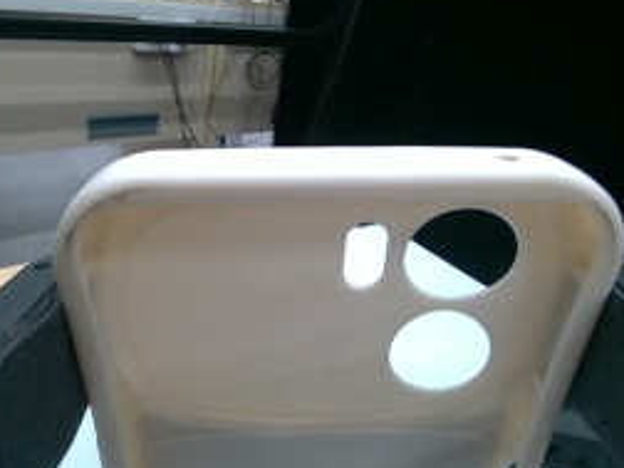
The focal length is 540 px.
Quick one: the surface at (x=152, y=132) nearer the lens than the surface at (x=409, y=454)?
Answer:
nope
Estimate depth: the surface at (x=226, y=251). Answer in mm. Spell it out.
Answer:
seventy-seven millimetres
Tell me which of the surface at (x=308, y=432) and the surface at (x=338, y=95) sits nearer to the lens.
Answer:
the surface at (x=308, y=432)
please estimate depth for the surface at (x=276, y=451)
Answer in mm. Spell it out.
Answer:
ninety-two millimetres
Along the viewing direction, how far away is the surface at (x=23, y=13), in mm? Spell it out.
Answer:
nine hundred seventy-eight millimetres
